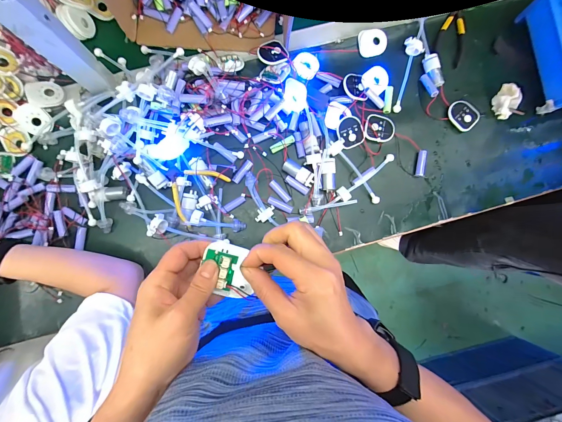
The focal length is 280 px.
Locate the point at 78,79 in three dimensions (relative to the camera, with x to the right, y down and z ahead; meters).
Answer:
(-0.348, -0.226, 0.473)

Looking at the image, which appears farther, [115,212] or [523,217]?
[523,217]

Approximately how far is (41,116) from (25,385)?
46.0 cm

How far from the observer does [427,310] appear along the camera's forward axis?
1363 mm

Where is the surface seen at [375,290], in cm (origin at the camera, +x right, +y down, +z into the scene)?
(47.0, 39.8, 137.1)

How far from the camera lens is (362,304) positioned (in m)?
0.411

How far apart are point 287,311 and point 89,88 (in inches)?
21.03

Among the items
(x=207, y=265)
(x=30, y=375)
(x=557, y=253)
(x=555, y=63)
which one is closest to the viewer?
(x=207, y=265)

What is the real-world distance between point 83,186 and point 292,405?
50.3cm

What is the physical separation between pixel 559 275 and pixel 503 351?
3.164ft

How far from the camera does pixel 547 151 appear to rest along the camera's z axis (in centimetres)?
58.6

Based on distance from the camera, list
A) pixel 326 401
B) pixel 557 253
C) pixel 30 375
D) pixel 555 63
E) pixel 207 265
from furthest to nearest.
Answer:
pixel 557 253
pixel 555 63
pixel 30 375
pixel 207 265
pixel 326 401

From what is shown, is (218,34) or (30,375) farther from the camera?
(218,34)

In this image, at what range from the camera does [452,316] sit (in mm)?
1390

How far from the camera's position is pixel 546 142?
590 millimetres

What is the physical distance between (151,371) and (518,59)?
85.2cm

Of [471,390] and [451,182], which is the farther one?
[471,390]

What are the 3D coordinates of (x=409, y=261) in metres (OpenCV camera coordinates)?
(0.629, 0.249, 1.347)

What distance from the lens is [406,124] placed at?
1.859 ft

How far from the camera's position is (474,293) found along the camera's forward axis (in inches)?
54.11

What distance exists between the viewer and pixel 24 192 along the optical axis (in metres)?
0.516

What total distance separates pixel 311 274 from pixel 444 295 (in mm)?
1435

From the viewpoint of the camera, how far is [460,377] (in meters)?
1.285
